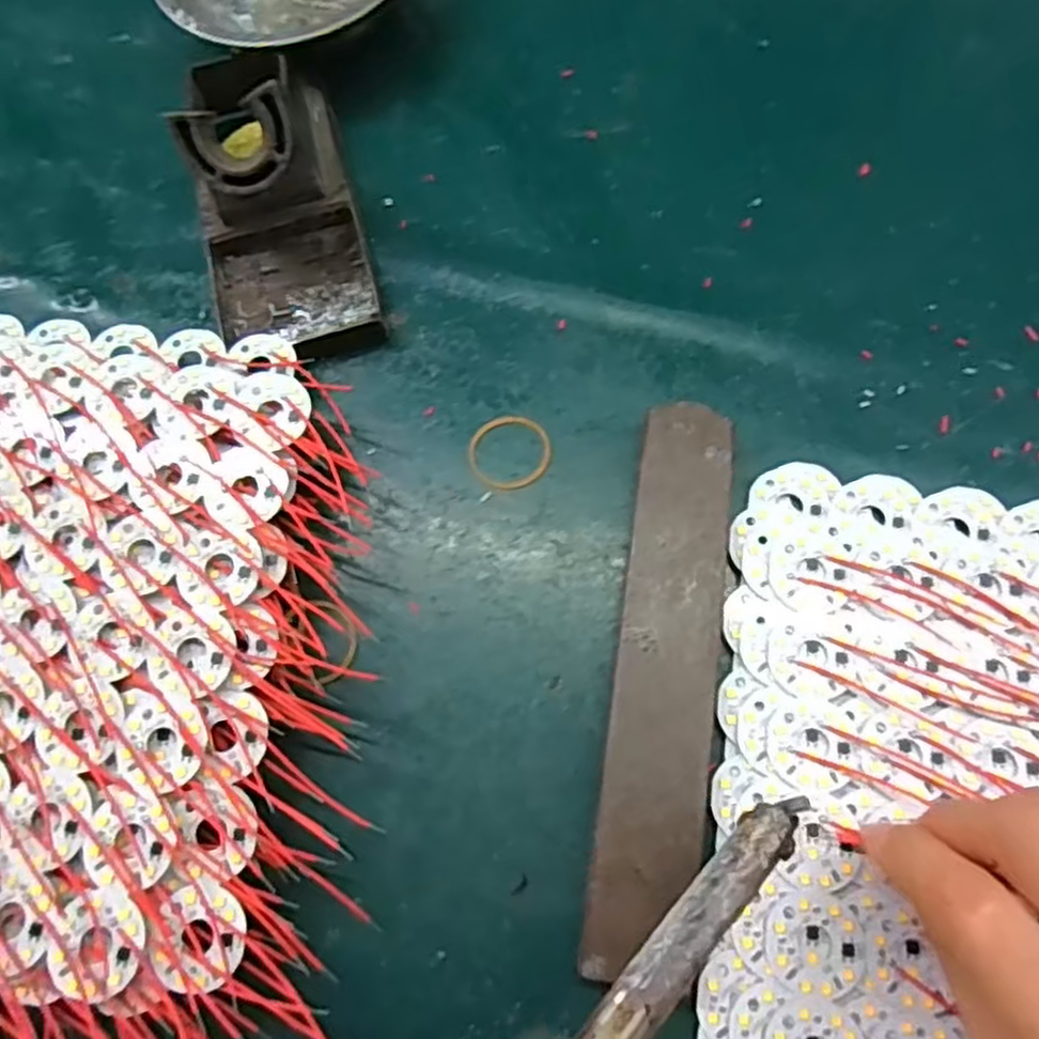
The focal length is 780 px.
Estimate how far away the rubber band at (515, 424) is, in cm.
31.9
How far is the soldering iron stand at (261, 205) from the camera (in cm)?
33.3
